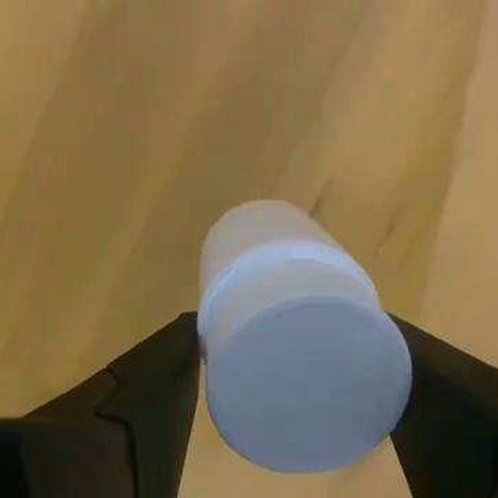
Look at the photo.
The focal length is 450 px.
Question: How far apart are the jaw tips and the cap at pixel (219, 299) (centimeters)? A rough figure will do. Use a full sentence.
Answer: Distance from the claw tips to the cap at pixel (219, 299) is estimated at 3 cm.

